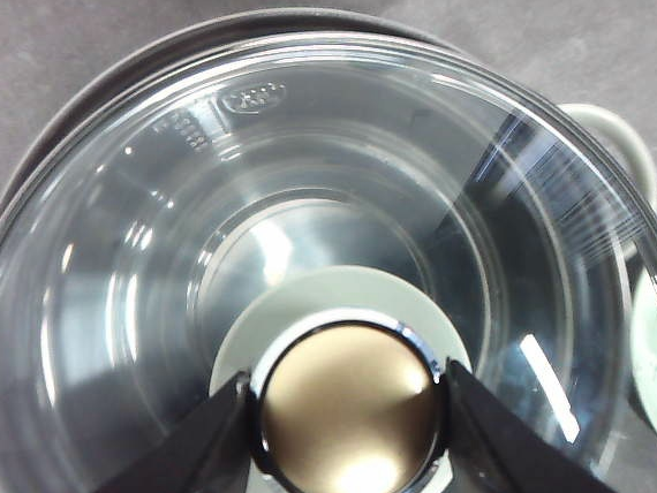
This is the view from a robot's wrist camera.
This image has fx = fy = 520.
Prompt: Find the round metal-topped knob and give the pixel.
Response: <347, 417>

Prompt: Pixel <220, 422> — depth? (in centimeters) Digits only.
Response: 9.8

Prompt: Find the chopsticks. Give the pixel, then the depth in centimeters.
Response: Not visible

